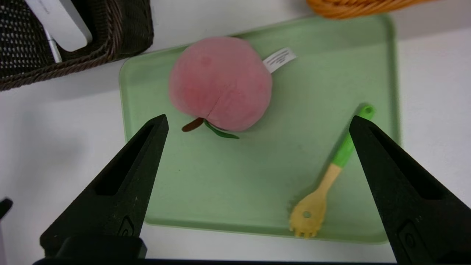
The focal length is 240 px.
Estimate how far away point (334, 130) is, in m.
0.287
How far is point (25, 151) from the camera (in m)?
0.503
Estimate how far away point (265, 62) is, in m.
0.309
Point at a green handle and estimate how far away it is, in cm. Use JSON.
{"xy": [345, 151], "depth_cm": 27.3}
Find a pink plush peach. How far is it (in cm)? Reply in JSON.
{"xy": [220, 83], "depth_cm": 24.3}
